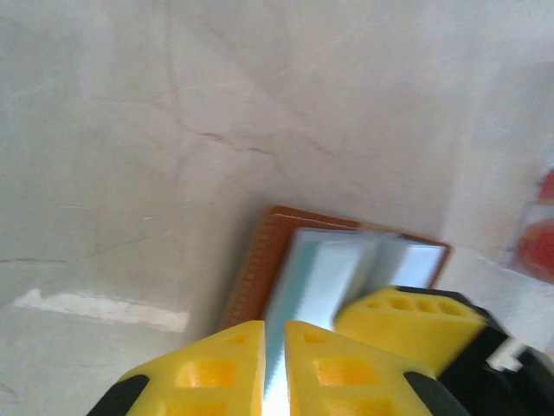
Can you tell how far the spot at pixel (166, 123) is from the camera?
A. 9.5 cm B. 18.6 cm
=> A. 9.5 cm
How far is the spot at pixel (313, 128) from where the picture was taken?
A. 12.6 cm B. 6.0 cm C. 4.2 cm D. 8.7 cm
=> A. 12.6 cm
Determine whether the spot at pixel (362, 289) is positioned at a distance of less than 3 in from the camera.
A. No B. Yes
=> A. No
